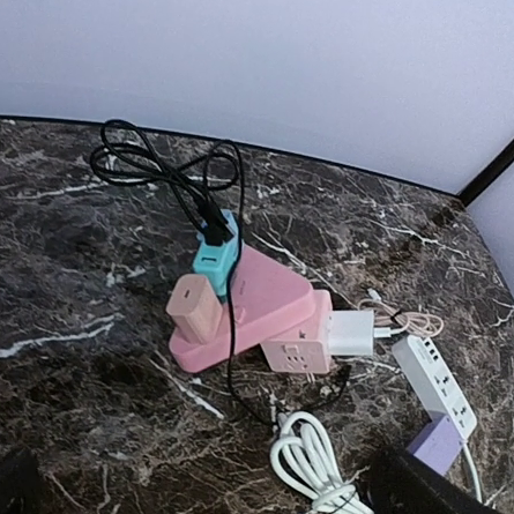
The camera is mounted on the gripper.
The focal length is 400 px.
Which way the white charger moves to reach the teal plug, left or right in the image: left.
Seen from the camera, the offset of the white charger at (350, 332) from the pink socket strip at (269, 305) is 8 cm to the right, 3 cm down and 1 cm forward.
The beige adapter sits, compared with the white charger, to the left in the photo.
